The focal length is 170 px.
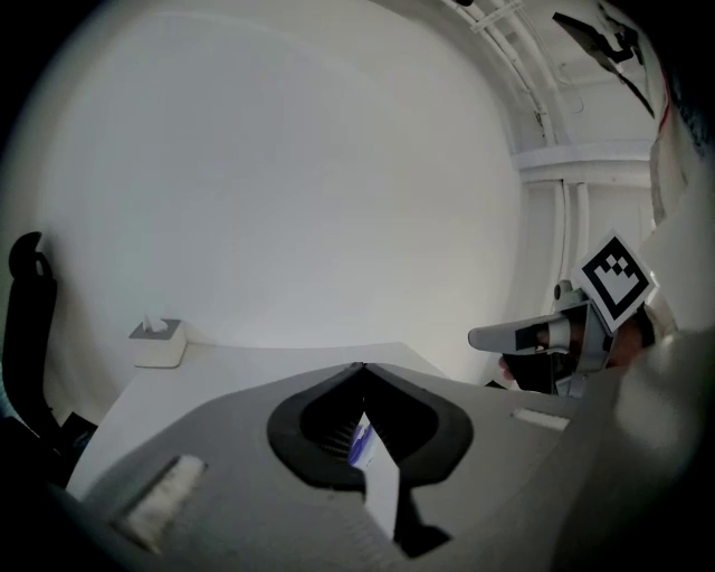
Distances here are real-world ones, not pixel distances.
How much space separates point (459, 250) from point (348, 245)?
52.1cm

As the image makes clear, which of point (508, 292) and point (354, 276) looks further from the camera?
point (508, 292)

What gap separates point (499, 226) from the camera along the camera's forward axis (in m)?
0.817

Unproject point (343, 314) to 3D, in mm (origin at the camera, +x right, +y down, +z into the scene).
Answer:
(-46, 96, 505)

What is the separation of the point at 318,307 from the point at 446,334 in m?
0.633

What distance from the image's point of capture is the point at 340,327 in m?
0.509

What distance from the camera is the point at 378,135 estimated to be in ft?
1.423

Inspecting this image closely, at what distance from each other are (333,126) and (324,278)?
0.445 metres

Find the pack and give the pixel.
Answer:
(358, 441)

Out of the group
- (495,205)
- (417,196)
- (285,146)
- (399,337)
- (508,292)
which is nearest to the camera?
(285,146)

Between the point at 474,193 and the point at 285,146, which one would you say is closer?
the point at 285,146

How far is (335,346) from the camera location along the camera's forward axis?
1.688 feet

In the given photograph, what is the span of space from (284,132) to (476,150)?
0.915m

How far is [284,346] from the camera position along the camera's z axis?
1.475 feet

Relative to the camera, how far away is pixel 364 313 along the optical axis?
1.751ft

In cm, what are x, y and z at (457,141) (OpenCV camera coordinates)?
(45.4, -65.4, 57.1)

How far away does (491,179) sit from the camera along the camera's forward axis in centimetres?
72.0

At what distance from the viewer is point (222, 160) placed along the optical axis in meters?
0.291
